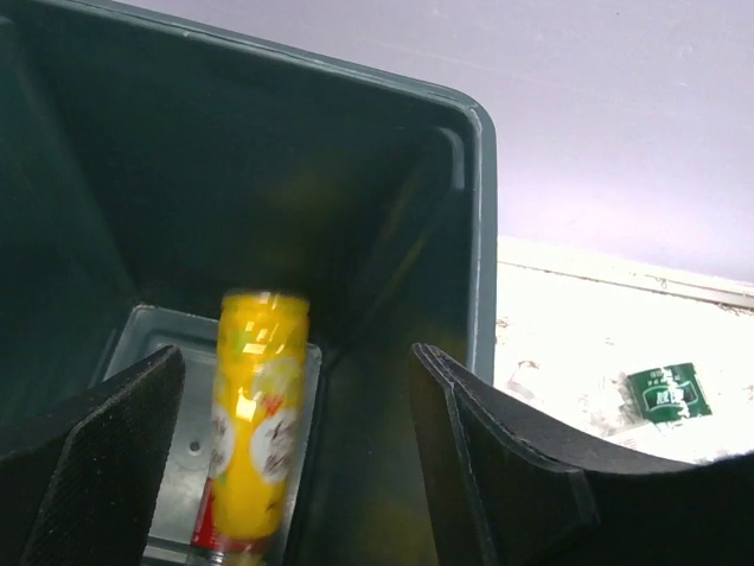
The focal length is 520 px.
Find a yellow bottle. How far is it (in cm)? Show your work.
Location: (272, 414)
Edges: (213, 413), (299, 420)
Size in the image = sqrt((299 - 213)^2 + (420 - 413)^2) = 86 px
Actual size: about 6.3 cm
Depth = focal length * actual size / size in the image = 520 * 6.3 / 86 = 38.1 cm
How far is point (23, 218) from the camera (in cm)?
31.3
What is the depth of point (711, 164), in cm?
48.5
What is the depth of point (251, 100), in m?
0.269
